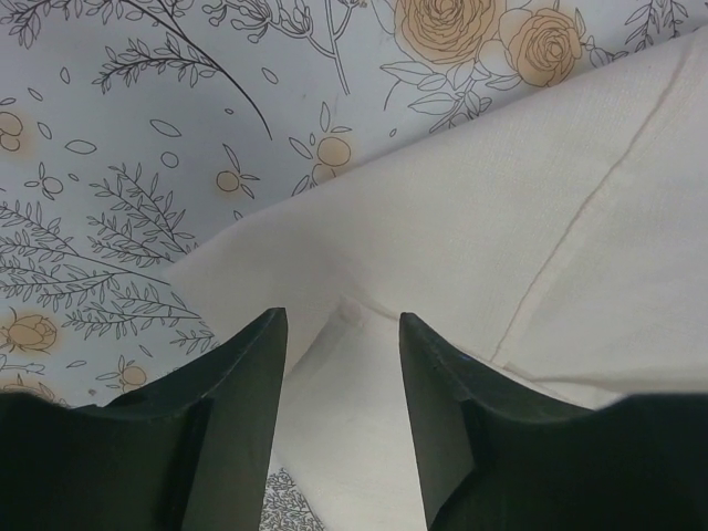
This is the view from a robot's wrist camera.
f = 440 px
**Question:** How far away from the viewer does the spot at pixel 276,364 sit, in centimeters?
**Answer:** Roughly 13.2 centimeters from the viewpoint.

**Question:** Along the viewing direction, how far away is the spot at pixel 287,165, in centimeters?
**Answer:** The depth is 16.6 centimeters.

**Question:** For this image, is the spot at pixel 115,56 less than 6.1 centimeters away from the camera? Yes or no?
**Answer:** No

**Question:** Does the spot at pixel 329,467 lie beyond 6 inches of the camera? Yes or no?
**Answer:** Yes

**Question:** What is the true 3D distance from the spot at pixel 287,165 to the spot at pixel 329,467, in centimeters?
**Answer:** Close to 14.1 centimeters.

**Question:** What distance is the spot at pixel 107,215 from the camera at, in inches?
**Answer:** 6.6 inches from the camera.

